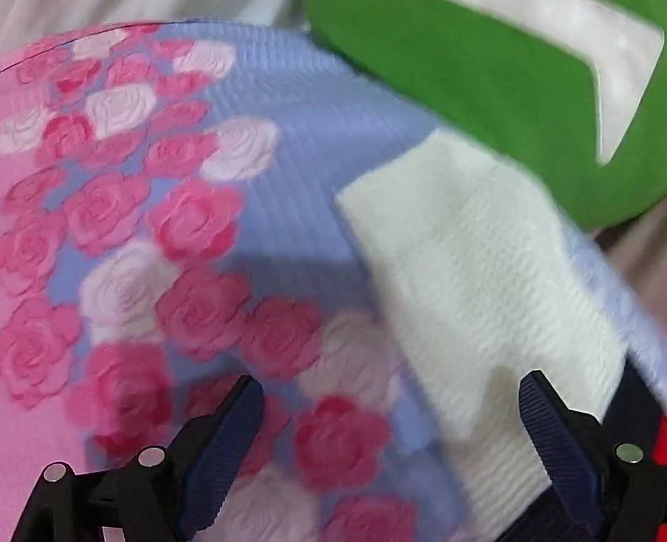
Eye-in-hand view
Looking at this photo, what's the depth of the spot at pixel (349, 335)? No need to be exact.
13 cm

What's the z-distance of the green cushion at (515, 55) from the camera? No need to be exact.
17 cm

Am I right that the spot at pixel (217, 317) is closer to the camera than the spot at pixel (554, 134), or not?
yes

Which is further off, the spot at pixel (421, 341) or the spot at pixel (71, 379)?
the spot at pixel (421, 341)

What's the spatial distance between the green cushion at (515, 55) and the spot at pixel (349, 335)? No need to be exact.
17 cm

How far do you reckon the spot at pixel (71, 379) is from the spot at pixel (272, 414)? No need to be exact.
7 cm

